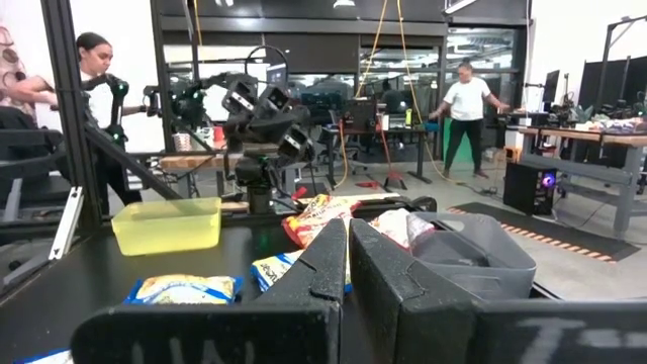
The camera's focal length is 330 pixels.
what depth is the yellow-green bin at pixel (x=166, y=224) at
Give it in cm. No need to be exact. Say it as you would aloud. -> Fifty-seven centimetres
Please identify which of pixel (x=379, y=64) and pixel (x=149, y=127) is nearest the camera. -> Pixel (x=149, y=127)
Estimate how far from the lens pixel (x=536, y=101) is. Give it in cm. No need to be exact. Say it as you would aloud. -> Four hundred forty-two centimetres
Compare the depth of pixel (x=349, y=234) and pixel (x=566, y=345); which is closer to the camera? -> Pixel (x=566, y=345)
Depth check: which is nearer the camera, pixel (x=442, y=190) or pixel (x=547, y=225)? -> Pixel (x=547, y=225)
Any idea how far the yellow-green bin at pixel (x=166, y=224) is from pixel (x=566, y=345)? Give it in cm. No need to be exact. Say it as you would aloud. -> Sixty-two centimetres
